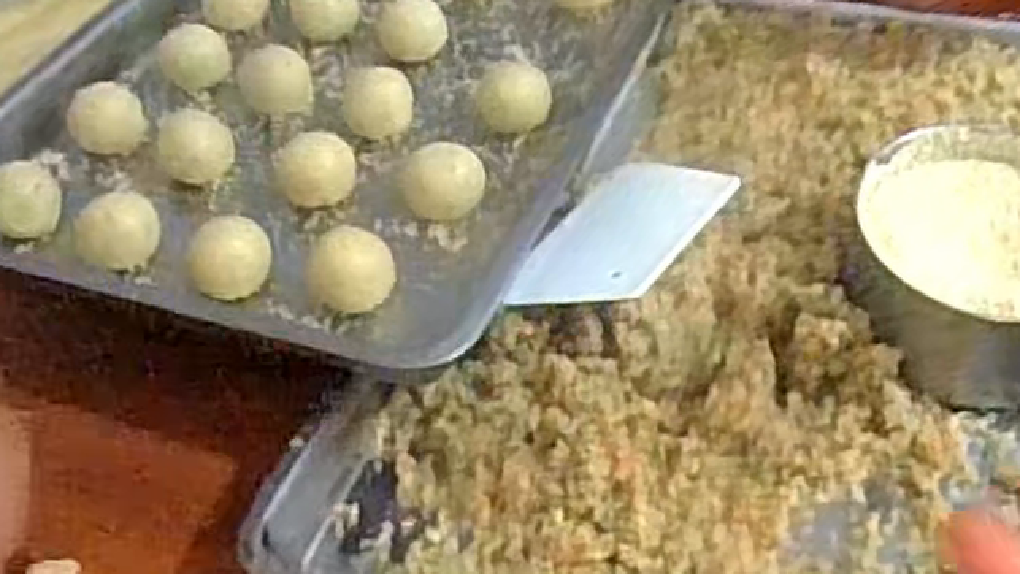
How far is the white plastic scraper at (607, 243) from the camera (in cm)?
68.3
